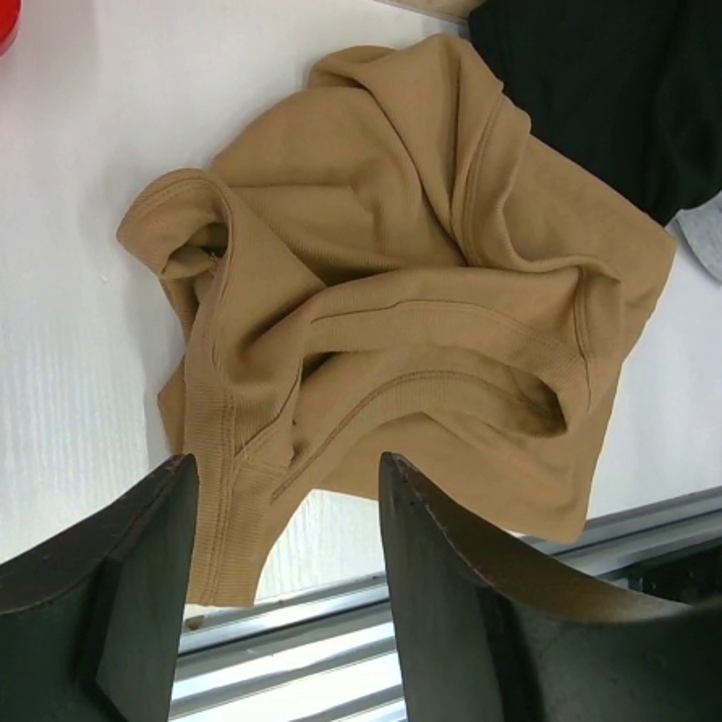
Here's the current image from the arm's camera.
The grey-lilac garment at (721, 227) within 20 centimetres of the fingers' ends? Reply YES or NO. NO
